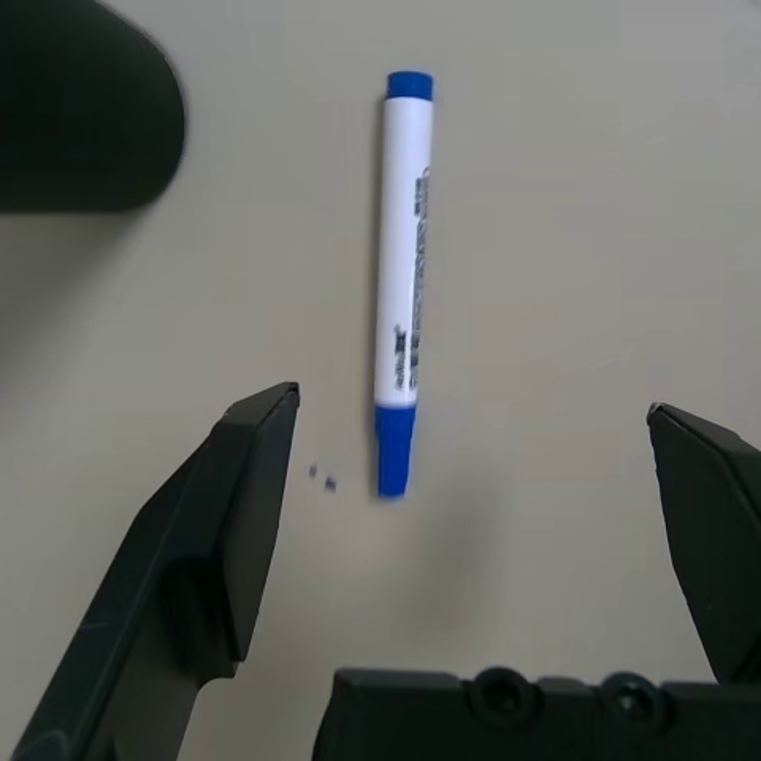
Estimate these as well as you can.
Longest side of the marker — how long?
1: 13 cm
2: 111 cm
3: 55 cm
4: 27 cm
1: 13 cm
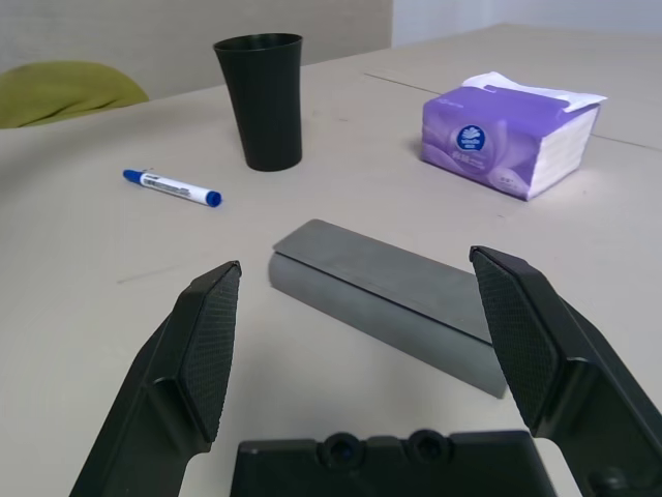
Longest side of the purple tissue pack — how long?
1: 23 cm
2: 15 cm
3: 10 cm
2: 15 cm
